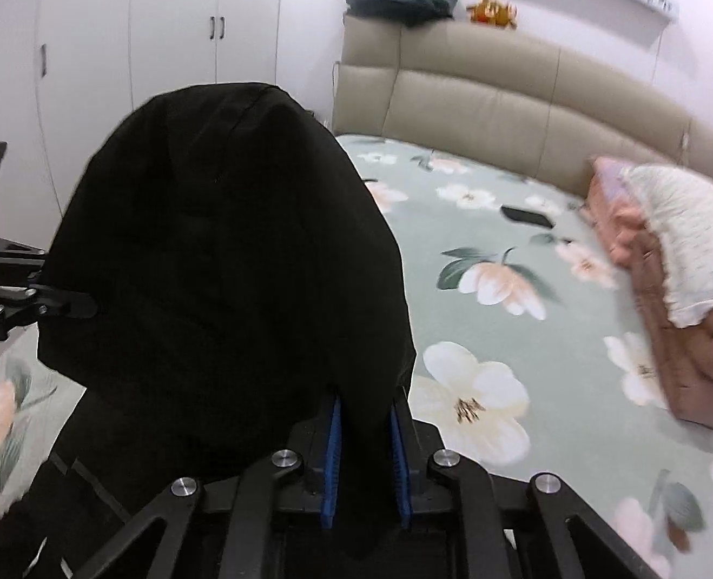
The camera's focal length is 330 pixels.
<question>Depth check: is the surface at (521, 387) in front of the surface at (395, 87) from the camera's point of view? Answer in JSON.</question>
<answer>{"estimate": true}</answer>
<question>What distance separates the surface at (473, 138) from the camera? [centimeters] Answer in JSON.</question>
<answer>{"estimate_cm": 124.1}</answer>
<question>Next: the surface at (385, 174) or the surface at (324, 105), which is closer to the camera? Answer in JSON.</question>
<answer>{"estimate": "surface at (385, 174)"}</answer>
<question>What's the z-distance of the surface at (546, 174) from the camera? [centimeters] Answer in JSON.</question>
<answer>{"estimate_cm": 117.1}</answer>
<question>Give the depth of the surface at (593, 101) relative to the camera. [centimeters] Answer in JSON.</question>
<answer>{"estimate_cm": 95.7}</answer>
